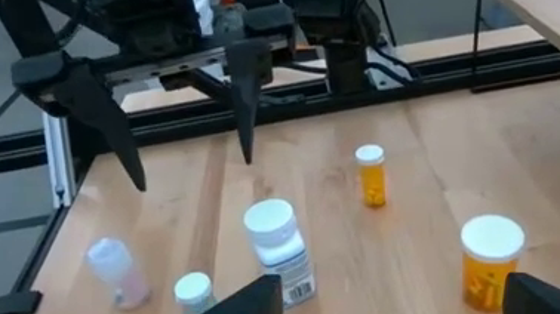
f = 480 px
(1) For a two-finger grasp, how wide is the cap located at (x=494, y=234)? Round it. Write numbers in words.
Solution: Four centimetres
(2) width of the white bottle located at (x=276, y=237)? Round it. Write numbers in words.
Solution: Four centimetres
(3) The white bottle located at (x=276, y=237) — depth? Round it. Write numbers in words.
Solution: Thirty-six centimetres
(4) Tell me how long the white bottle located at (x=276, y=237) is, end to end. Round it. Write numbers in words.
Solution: Nine centimetres
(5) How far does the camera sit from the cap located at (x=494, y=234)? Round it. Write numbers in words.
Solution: Thirty-five centimetres
